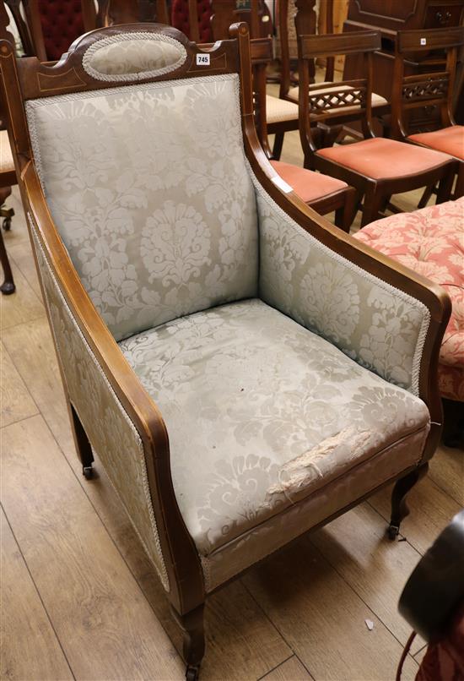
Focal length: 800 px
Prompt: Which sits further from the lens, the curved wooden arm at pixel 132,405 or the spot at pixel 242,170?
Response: spot at pixel 242,170

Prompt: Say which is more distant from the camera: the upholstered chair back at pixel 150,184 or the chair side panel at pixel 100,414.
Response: upholstered chair back

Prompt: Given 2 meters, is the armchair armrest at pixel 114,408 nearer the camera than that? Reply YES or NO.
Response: YES

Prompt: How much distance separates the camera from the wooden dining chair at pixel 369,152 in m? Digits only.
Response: 2.38

